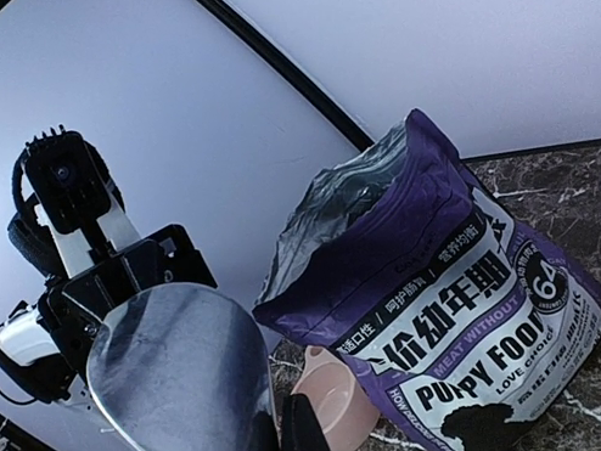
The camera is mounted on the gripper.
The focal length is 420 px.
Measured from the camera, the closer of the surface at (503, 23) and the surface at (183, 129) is the surface at (503, 23).
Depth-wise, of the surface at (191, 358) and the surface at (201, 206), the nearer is the surface at (191, 358).
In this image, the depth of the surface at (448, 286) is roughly 28.6 centimetres.
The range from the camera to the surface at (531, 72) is 53.2 centimetres.
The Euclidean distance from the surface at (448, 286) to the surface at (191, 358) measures 23.2 centimetres.
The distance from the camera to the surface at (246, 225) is 88.8 centimetres.
